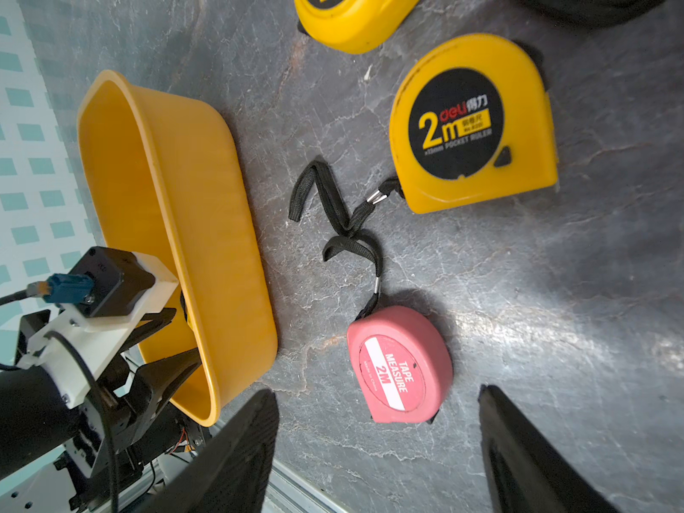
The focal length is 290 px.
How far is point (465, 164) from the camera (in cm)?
10.6
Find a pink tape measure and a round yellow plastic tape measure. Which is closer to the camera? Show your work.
Pink tape measure: pixel (399, 355), depth ≈ 15.3 cm
Round yellow plastic tape measure: pixel (471, 120), depth ≈ 10.1 cm
Depths: 10.1 < 15.3
Closer to the camera: round yellow plastic tape measure
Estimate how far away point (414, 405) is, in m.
0.155
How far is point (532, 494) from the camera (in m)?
0.070
